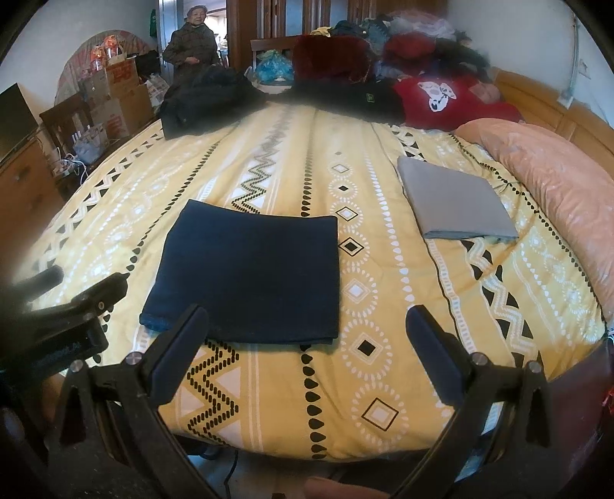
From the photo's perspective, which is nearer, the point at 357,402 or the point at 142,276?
the point at 357,402

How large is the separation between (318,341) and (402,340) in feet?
0.388

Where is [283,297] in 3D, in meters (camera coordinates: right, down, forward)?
(-0.029, 0.070, 0.326)

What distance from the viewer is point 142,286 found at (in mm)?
340

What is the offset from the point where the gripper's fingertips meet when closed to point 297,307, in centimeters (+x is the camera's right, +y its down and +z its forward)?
(-1.0, 4.5, 18.6)

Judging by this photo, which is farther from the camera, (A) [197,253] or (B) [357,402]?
(A) [197,253]

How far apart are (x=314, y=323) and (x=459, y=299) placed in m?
0.252

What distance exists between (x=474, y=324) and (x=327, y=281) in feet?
0.846

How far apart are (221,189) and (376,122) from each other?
768 mm

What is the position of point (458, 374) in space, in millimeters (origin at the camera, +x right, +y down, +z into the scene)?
(54, 45, 61)

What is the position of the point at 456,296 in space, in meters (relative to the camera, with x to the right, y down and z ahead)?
(0.258, 0.083, 0.336)

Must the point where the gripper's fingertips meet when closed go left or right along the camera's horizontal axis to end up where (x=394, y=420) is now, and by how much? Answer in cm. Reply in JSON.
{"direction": "right", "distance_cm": 10.6}

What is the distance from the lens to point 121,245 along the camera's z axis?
0.407 meters

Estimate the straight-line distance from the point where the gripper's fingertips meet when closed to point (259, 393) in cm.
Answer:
17.8

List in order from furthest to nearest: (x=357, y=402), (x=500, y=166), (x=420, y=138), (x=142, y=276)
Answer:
1. (x=420, y=138)
2. (x=500, y=166)
3. (x=142, y=276)
4. (x=357, y=402)

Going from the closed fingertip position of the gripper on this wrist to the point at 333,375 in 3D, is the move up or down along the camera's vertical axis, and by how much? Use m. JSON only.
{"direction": "down", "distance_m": 0.119}

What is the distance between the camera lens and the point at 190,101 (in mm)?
713

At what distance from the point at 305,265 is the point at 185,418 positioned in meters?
0.283

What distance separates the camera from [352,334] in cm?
29.8

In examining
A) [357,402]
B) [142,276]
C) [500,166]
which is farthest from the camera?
[500,166]

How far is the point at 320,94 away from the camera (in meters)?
0.973

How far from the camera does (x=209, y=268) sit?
1.157 ft

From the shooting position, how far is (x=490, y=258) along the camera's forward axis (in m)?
0.388

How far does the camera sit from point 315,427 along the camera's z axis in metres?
0.207

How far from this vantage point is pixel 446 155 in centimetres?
72.1

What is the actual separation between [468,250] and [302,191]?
0.387 meters

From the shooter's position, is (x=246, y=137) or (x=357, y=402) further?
(x=246, y=137)
